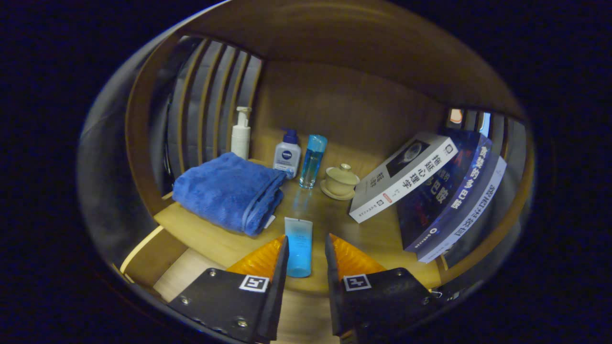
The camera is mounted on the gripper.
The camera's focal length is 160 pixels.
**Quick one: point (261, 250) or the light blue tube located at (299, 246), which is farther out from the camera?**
The light blue tube located at (299, 246) is the farther one.

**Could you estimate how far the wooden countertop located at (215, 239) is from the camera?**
6.9 inches.

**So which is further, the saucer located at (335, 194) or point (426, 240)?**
the saucer located at (335, 194)

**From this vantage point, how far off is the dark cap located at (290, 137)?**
Around 12.8 inches.

